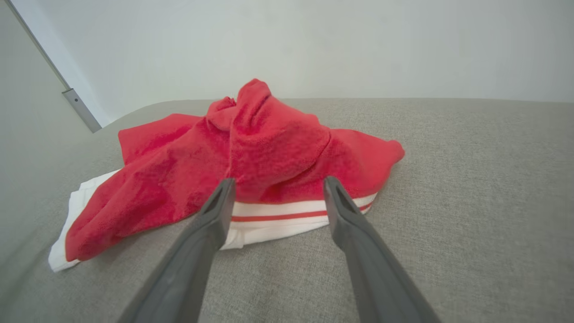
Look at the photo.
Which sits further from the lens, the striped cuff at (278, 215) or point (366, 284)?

My answer is the striped cuff at (278, 215).

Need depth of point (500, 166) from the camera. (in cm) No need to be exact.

17 cm, roughly.

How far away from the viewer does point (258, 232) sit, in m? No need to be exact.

It's roughly 0.16 m from the lens.

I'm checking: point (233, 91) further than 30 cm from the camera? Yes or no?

Yes.

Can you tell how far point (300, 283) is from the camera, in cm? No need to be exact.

It's about 13 cm away.

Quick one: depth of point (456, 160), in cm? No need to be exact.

18 cm, roughly.

